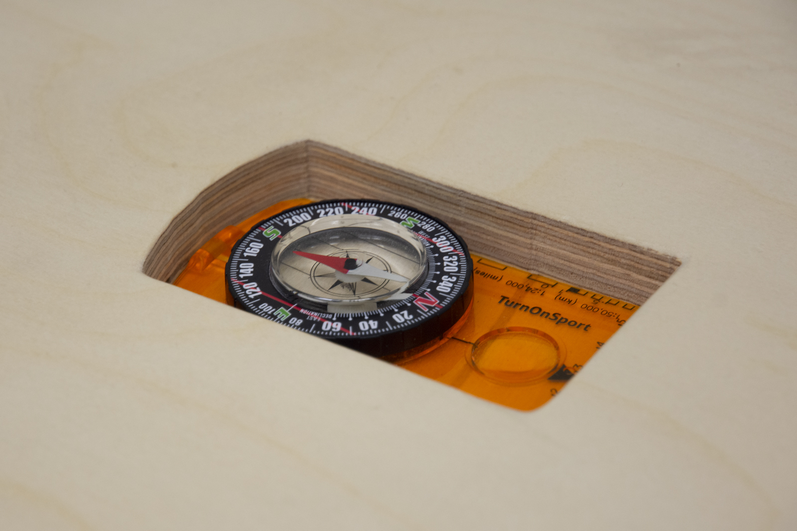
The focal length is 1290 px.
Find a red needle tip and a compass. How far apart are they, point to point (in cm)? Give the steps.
Red needle tip: pixel (326, 260), depth ~ 27.6 cm
Compass: pixel (355, 274), depth ~ 27.2 cm
Gap across the image ~ 0.7 cm
Depth gap = 27.6 - 27.2 = 0.4 cm
Straight-line distance = sqrt(gap across the image**2 + depth gap**2) = sqrt(0.7**2 + 0.4**2) = 0.8 cm
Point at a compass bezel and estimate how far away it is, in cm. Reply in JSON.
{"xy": [352, 326], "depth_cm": 25.8}
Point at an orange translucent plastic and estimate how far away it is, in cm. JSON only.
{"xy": [489, 335], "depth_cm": 26.9}
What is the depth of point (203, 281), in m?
0.286
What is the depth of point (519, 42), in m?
0.344
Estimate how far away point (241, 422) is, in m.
0.231
